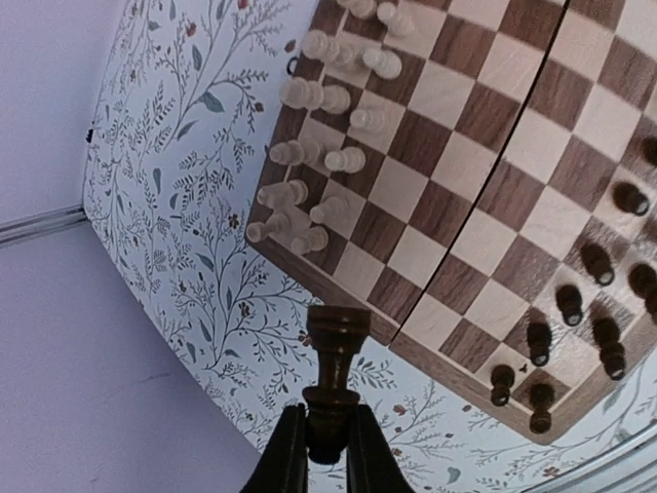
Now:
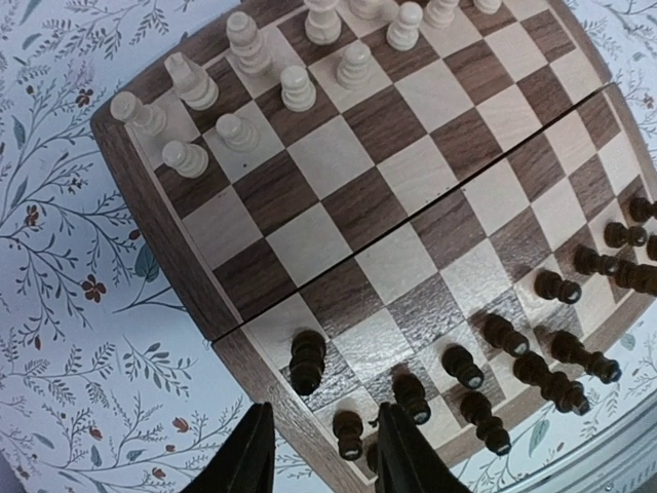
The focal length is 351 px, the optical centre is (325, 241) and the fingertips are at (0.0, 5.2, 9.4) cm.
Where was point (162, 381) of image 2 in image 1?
[376, 382]
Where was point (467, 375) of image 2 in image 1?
[567, 314]
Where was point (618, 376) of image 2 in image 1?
out of view
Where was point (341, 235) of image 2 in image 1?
[433, 241]
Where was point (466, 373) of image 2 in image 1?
[566, 312]
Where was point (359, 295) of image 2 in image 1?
[467, 277]
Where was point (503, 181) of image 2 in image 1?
[535, 129]
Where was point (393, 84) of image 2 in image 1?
[406, 110]
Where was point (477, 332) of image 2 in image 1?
[579, 267]
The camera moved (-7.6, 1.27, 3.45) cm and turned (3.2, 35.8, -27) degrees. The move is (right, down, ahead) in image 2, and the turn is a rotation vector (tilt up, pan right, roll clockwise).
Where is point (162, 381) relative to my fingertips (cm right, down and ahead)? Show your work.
Match in image 1: (376, 382)
Lens distortion: too large to triangulate
Depth ≈ 19.3 cm
Right of the camera ≈ -10.3 cm
Down from the camera ≈ 8.8 cm
From the fingertips = (right, down, depth) − fingertips = (-10.3, 8.8, 19.3) − (0.0, 5.2, 9.4) = (-10.3, 3.6, 9.9) cm
Between the fingers? no
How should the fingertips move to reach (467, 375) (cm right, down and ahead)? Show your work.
Match in image 1: (567, 314)
Lens distortion: too large to triangulate
Depth ≈ 14.0 cm
Right of the camera ≈ 6.3 cm
Down from the camera ≈ 6.0 cm
From the fingertips = (right, down, depth) − fingertips = (6.3, 6.0, 14.0) − (0.0, 5.2, 9.4) = (6.3, 0.8, 4.6) cm
Between the fingers? no
